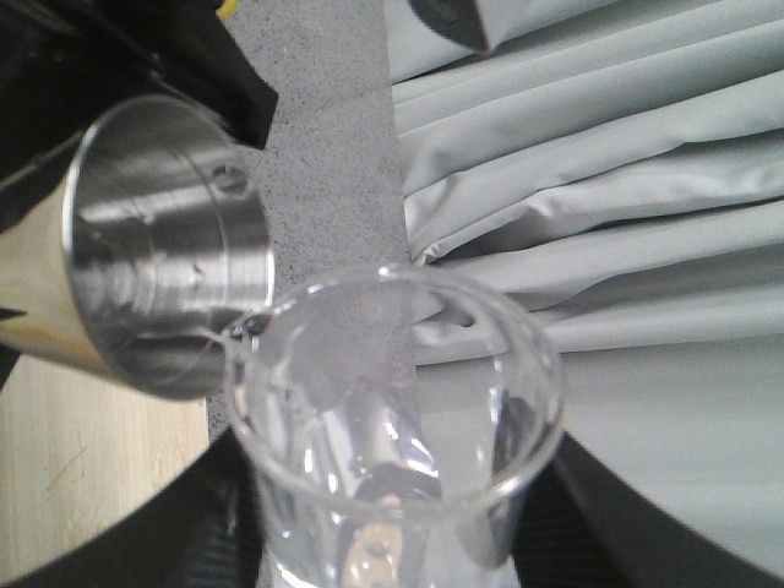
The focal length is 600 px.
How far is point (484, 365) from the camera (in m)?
0.130
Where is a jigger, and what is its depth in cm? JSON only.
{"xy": [142, 254], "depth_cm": 10.5}
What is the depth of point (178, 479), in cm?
8.5
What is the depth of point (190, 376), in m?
0.097
